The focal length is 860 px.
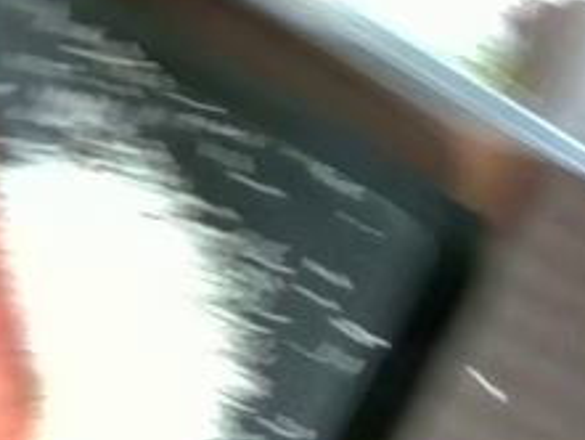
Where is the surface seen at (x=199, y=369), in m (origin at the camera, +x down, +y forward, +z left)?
(0.055, 0.324, 0.034)

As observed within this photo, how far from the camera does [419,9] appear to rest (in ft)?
0.953

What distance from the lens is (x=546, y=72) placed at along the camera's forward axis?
34.5cm

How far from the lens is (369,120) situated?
1.089ft

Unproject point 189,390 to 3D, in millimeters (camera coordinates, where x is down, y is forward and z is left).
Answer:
(62, 324, 38)

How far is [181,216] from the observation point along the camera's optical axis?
12.33 inches

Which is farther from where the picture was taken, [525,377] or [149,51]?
[525,377]

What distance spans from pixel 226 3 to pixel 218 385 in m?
0.141

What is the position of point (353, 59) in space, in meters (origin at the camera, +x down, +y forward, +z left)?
(-0.061, 0.320, -0.023)

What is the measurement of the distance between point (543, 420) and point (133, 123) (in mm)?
215

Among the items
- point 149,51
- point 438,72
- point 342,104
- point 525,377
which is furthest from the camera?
point 525,377

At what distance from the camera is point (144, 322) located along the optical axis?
315 millimetres

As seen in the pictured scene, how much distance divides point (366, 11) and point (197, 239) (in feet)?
0.344

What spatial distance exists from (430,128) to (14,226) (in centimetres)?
16.0

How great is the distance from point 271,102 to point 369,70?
40mm

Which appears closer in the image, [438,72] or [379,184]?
[438,72]

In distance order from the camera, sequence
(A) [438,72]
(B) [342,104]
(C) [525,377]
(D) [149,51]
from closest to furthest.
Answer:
(A) [438,72] → (D) [149,51] → (B) [342,104] → (C) [525,377]

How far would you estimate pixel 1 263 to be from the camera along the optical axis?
28.5cm

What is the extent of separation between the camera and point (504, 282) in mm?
358

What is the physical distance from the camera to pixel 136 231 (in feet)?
1.014

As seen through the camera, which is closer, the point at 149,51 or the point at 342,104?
the point at 149,51

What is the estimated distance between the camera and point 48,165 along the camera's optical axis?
29.6cm
